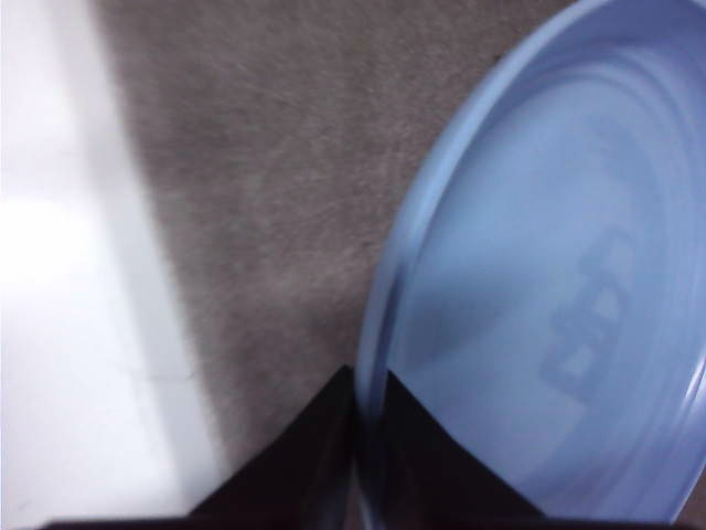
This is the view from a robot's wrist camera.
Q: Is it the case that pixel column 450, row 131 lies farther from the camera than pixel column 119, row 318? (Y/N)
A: N
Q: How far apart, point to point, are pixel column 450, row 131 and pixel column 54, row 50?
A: It comes to 0.130 meters.
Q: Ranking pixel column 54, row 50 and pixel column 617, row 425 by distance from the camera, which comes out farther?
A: Pixel column 617, row 425 is farther.
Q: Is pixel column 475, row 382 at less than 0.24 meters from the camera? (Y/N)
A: Y
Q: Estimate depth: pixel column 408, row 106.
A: Approximately 0.188 meters.
